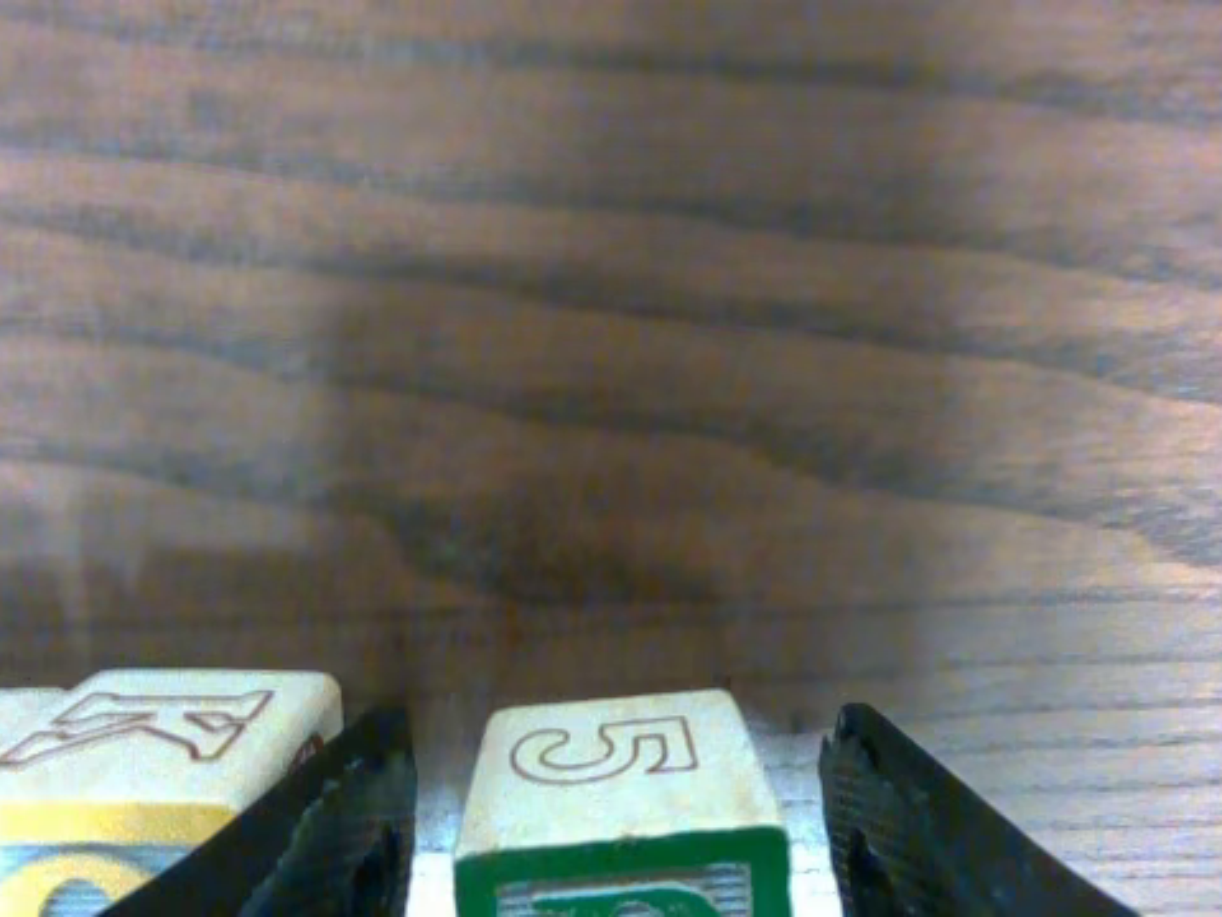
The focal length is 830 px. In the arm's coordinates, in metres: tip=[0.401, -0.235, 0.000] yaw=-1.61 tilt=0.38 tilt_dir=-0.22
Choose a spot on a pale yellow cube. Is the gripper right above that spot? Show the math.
Pale yellow cube: pixel (141, 762)
Going straight down, the gripper lands at: (606, 752)
Offset right in the picture ≈ -0.044 m
Offset up in the picture ≈ 0.006 m
Picture right, in the arm's axes = (cos(yaw), sin(yaw)) = (cos(-1.61), sin(-1.61)) = (-0.039, -0.999)
Picture up, in the arm's axes = (-sin(yaw), cos(yaw)) = (0.999, -0.039)
Move = offset right * picture right + offset up * picture up = -0.044 * (-0.039, -0.999) + 0.006 * (0.999, -0.039) = (0.008, 0.044) m
Goal = tip + move = (0.401, -0.235) + (0.008, 0.044) = (0.409, -0.191) m
Distance to move = sqrt(0.008^2 + 0.044^2) = 0.045 m
Lined up (within 0.02 m)? 0.045 >= 0.02, so no
